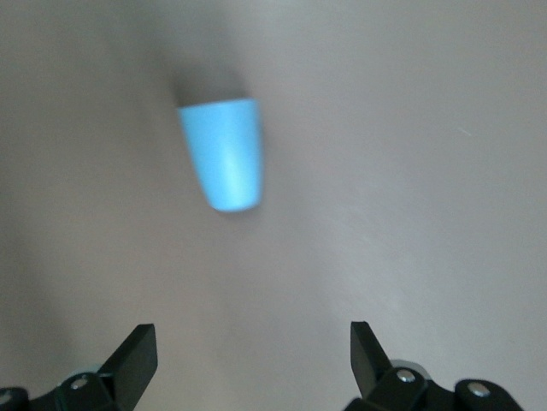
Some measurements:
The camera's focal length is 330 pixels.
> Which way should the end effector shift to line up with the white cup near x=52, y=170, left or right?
not in the image
> Where in the image can you see the cup?
x=222, y=154
